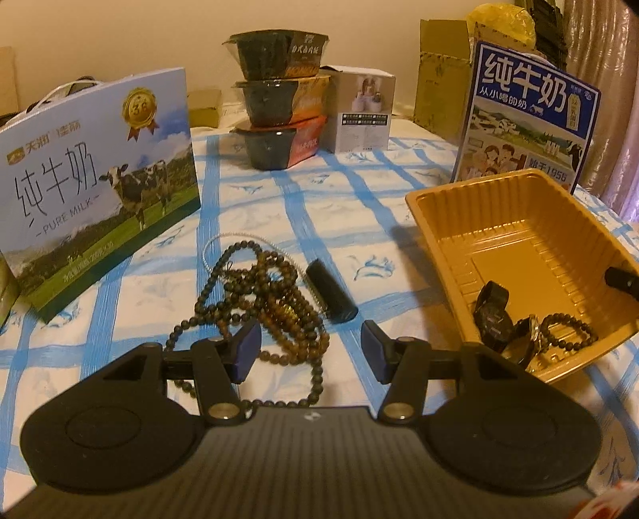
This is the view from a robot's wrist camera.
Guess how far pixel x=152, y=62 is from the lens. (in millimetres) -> Estimated at 796 millimetres.
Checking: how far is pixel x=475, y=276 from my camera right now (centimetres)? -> It's roughly 30.2 centimetres from the lens.
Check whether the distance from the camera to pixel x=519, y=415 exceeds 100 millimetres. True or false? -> False.
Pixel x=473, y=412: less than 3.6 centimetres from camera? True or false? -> False.
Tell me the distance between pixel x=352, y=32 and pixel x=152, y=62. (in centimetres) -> About 76.8 centimetres apart.
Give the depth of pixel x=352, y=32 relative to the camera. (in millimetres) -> It's 928 millimetres away.
